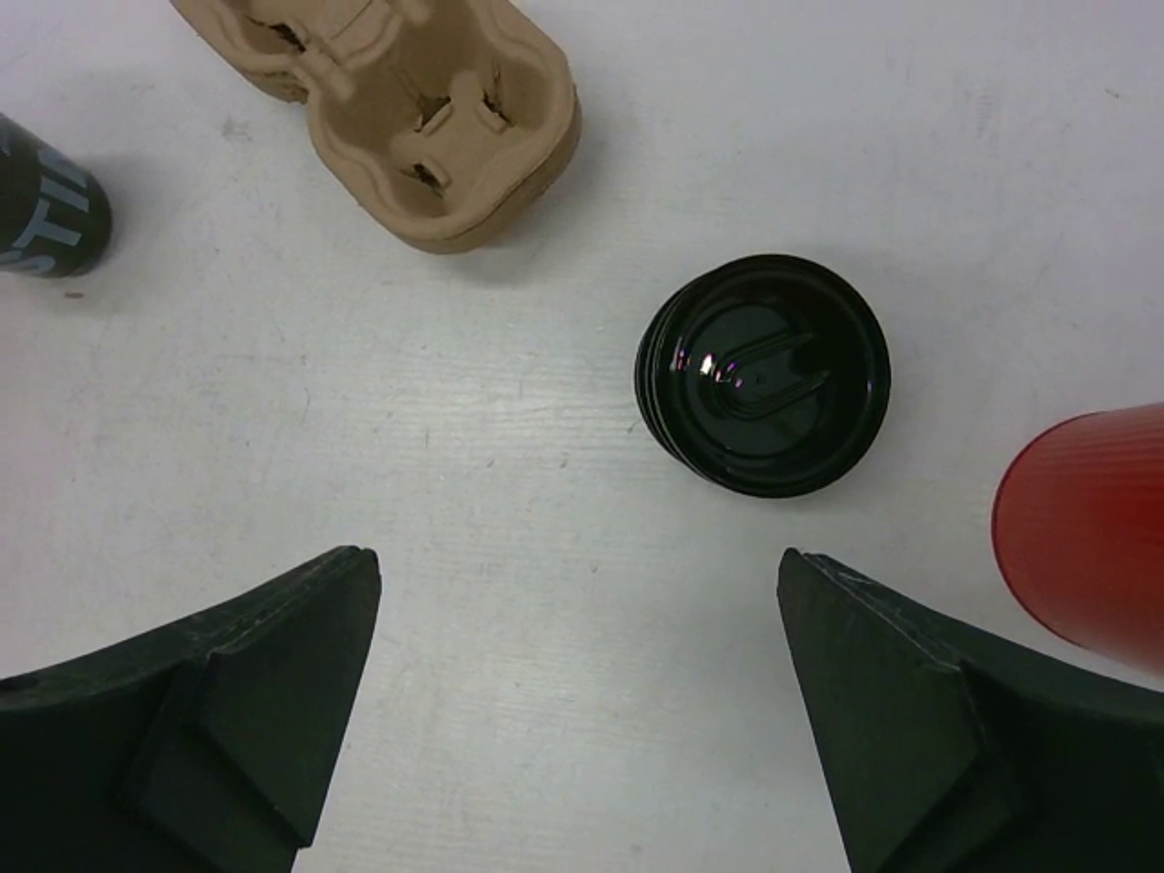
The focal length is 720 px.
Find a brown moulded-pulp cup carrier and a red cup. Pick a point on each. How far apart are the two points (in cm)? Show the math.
Brown moulded-pulp cup carrier: pixel (442, 100), depth ≈ 34.5 cm
Red cup: pixel (1077, 531), depth ≈ 26.0 cm
Offset across the image ≈ 31.7 cm
Depth offset = 34.5 − 26.0 = 8.5 cm
Total distance = √(offset across the image² + depth offset²) = √(31.7² + 8.5²) = 32.8 cm
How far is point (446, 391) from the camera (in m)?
0.362
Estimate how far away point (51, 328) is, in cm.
39.8
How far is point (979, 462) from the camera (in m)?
0.324
